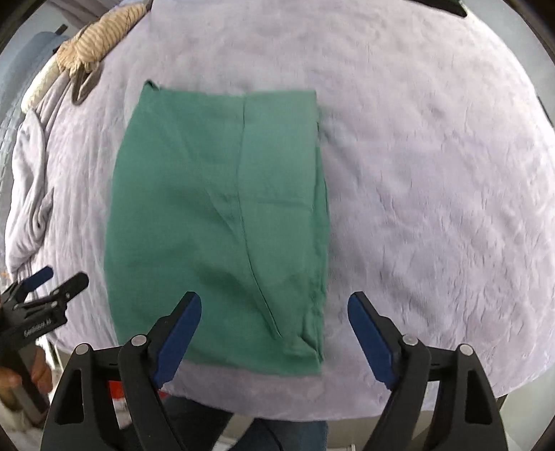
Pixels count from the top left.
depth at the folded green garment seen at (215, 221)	7.1 inches
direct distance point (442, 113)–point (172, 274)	14.0 inches
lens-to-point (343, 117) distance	8.5 inches
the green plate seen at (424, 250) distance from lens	green plate not visible
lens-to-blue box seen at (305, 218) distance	blue box not found
